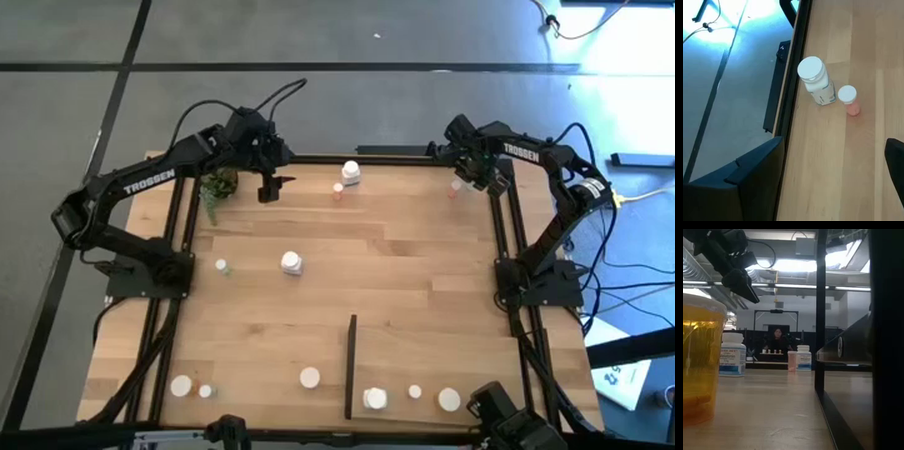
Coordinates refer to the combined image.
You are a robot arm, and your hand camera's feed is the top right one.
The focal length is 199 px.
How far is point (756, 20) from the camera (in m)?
1.98
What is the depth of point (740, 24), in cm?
203.6
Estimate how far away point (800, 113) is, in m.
0.37
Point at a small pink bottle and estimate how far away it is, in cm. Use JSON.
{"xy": [848, 99], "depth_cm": 27.8}
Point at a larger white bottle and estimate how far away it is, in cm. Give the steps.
Location: (815, 80)
Opposite edges: (805, 87), (828, 75)
Apparent size = sqrt((828 - 805)**2 + (87 - 75)**2) = 26 px
Real size ~ 3.9 cm
Depth = focal length * real size / apparent size = 199 * 3.9 / 26 = 29.9 cm
